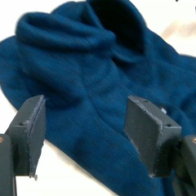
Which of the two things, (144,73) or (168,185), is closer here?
(168,185)

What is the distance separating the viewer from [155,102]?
0.209m

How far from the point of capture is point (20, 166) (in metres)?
0.070

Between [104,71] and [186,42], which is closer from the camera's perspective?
[104,71]

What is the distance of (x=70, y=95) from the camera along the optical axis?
170 mm

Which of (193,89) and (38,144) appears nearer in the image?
(38,144)

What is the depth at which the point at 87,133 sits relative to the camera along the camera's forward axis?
6.39 inches

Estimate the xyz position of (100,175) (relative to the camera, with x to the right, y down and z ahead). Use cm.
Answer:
(0.2, 6.7, 15.6)

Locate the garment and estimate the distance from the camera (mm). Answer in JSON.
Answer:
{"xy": [93, 61], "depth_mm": 192}

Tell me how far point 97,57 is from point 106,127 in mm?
77

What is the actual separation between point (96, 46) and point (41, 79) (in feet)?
0.217

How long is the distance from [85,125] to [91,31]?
0.093 metres

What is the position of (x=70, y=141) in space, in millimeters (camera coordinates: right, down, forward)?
(-25, 40, 161)

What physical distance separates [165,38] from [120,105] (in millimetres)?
141

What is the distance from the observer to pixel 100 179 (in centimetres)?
15.7

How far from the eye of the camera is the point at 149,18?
291 millimetres

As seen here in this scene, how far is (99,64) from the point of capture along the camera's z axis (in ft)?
0.648

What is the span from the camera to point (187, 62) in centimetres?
24.5
